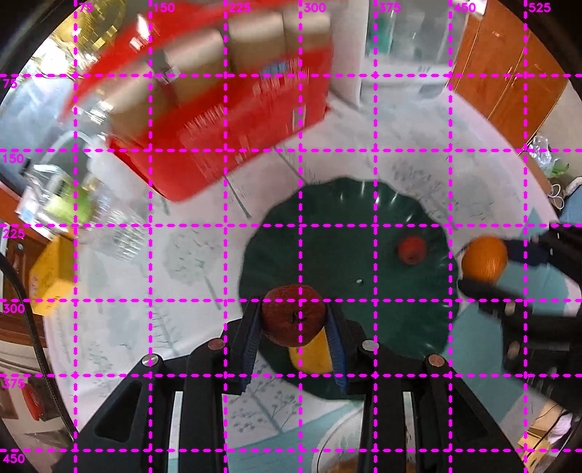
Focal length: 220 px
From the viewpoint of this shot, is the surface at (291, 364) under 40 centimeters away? Yep.
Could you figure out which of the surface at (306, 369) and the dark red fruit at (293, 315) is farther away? The surface at (306, 369).
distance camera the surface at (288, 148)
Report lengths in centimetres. Roughly 30.4 centimeters from the viewpoint.
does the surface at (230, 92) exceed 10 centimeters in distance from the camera Yep.
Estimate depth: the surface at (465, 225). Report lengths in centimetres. 24.3 centimeters, roughly.
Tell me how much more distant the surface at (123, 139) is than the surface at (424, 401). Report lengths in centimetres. Around 9.5 centimeters, I think.
